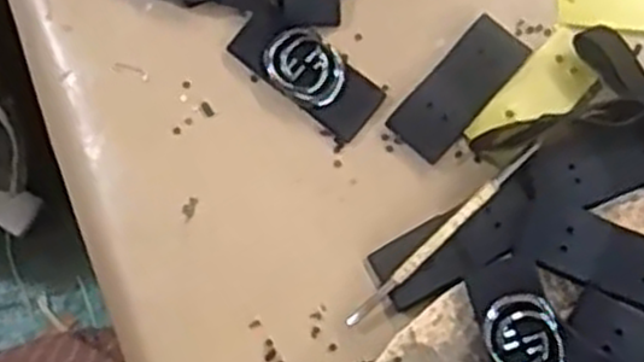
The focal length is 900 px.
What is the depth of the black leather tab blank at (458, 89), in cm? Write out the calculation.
Edge pixels: (509, 31), (408, 146)
True size ≈ 6.0 cm
Size in pixels = √((509 - 408)² + (146 - 31)²) = 153 px
Depth = focal length · true size / size in pixels = 900 · 6.0 / 153 = 35.3 cm
